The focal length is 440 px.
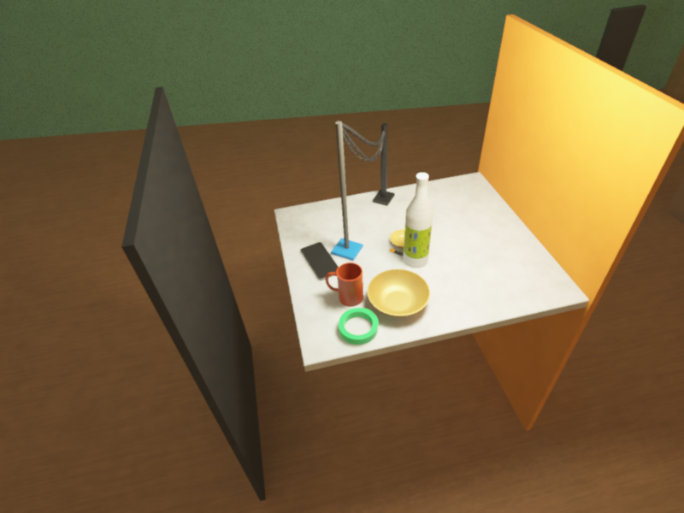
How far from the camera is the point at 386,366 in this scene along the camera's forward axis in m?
1.949

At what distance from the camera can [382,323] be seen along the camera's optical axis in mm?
1169

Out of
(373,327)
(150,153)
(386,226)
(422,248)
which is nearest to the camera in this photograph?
(150,153)

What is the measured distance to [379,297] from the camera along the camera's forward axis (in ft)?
4.016

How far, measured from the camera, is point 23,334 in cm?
220.0

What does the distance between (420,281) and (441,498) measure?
0.862m

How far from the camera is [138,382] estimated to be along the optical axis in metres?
1.961

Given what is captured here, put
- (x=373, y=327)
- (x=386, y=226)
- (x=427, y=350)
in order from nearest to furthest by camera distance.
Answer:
1. (x=373, y=327)
2. (x=386, y=226)
3. (x=427, y=350)

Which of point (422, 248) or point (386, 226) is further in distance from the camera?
point (386, 226)

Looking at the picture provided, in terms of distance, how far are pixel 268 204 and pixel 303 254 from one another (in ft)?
5.211

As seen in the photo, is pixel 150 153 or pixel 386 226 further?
pixel 386 226

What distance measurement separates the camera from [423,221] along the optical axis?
1185mm

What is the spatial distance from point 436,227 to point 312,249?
0.416 meters

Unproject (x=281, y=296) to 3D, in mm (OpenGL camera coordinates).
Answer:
(-316, -208, -2289)

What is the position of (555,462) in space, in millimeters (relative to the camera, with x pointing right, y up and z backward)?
(787, -762, -1613)

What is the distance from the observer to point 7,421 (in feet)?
6.098

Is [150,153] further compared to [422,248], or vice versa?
[422,248]

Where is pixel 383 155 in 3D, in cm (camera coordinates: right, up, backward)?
(13.6, 33.3, -143.6)

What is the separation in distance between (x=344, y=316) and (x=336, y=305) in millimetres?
68

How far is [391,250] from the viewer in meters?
1.362

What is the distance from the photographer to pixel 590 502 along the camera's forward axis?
1.513 metres

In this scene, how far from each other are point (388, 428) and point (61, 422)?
137.3cm

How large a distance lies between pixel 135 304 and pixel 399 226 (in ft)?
5.170
